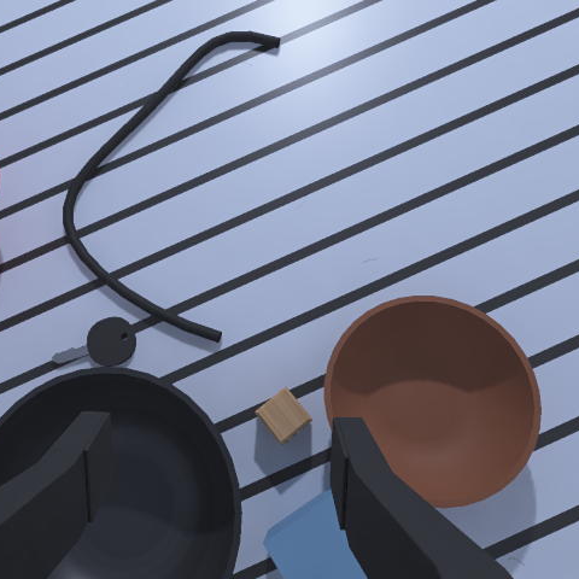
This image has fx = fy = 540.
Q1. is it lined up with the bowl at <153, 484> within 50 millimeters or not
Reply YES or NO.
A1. NO

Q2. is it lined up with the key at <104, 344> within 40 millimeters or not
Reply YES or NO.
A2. NO

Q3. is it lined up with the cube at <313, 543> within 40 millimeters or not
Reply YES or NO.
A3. NO

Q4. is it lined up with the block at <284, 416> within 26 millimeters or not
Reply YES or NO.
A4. NO

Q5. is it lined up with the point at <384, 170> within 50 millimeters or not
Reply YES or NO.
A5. NO

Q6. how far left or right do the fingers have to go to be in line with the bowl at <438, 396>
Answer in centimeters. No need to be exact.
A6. 10 centimeters right

